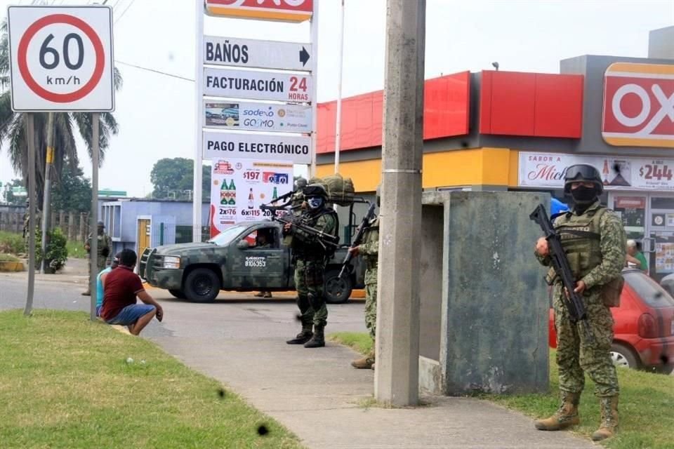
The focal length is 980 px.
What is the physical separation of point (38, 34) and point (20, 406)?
17.8 ft

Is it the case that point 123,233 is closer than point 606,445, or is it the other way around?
point 606,445

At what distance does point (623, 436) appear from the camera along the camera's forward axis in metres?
6.26

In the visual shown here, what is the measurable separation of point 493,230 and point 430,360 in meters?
1.25

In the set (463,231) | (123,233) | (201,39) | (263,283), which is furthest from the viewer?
(123,233)

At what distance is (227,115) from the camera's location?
76.9 ft

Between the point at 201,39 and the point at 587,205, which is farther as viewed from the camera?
the point at 201,39

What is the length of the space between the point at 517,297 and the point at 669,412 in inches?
56.1

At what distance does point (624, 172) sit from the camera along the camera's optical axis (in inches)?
944

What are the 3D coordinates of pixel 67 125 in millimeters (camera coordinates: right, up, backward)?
(-11205, 4134, -40688)

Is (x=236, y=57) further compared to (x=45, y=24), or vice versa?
(x=236, y=57)

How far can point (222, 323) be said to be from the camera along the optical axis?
14992mm

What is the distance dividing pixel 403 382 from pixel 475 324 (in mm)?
919

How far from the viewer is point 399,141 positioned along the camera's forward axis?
712 centimetres

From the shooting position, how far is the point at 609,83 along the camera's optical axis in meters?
23.1

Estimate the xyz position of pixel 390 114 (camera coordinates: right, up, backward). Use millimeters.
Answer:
(393, 809, -7156)

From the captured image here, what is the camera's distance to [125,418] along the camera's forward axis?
6434 mm

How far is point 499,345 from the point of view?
25.5ft

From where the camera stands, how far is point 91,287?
37.1 ft

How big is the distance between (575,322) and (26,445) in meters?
3.57

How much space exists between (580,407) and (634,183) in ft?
58.2

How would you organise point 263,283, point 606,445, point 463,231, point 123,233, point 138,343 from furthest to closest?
point 123,233, point 263,283, point 138,343, point 463,231, point 606,445

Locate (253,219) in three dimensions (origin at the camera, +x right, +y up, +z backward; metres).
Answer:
(-2.03, 0.11, -23.61)
